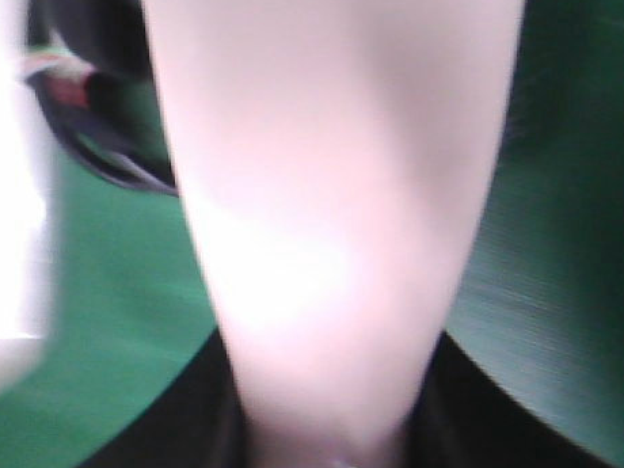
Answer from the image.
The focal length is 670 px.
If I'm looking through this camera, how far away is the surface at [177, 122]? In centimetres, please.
8.9
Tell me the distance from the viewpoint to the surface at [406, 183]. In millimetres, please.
88
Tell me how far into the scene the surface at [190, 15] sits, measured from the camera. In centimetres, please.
8.0
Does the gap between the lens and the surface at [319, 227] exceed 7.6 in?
no
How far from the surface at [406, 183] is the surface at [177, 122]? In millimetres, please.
31
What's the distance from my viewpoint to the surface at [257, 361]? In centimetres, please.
10.0
